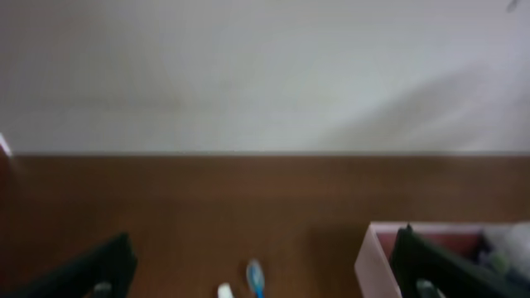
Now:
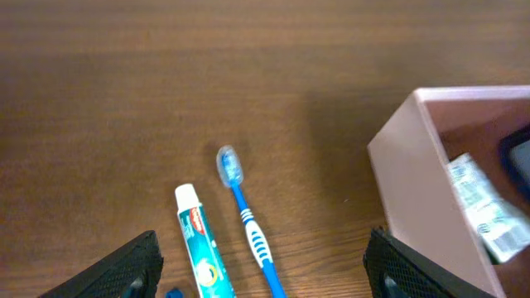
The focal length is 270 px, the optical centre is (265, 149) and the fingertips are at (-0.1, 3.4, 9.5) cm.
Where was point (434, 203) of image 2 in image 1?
out of view
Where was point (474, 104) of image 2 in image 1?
[411, 235]
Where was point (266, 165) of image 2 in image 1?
[281, 279]
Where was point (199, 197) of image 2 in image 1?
[234, 296]
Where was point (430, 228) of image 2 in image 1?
out of view
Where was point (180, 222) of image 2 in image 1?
out of view
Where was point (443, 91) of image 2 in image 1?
[386, 225]
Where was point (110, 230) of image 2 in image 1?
out of view
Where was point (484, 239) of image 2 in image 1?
out of view
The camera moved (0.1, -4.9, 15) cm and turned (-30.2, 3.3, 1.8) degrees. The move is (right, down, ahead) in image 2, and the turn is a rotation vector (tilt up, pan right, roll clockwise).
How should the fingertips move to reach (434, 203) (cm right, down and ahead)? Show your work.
In image 1: out of view, so can't triangulate
Depth by eye ≈ 18.6 cm
Right of the camera ≈ 11.8 cm
Down from the camera ≈ 3.7 cm
From the fingertips = (right, down, depth) − fingertips = (11.8, 3.7, 18.6) − (-0.1, 3.4, 9.5) = (11.9, 0.3, 9.1) cm
Between the fingers? no
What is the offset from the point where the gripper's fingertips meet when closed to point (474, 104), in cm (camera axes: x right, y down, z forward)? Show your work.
In image 1: (411, 235)
Lens distortion: small
Without the rotation = (411, 235) rotated by (30.2, -3.3, -1.8) degrees = (389, 84)
Disparity in x = 389 − 474 = -85 px
Pixels from centre = 389 − 265 = 124 px
Depth = (focal length × move right − pixels from centre × move ahead) ÷ disparity = (270 × 0.1 − 124 × 15) ÷ (-85) = (27 − 1860) ÷ (-85) = -1833 ÷ (-85) = 21.6 cm
Right of the camera ≈ 17.1 cm
Down from the camera ≈ -3.6 cm
From the fingertips = (right, down, depth) − fingertips = (17.1, -3.6, 21.6) − (-0.1, 3.4, 9.5) = (17.2, -7.0, 12.1) cm
Between the fingers? no
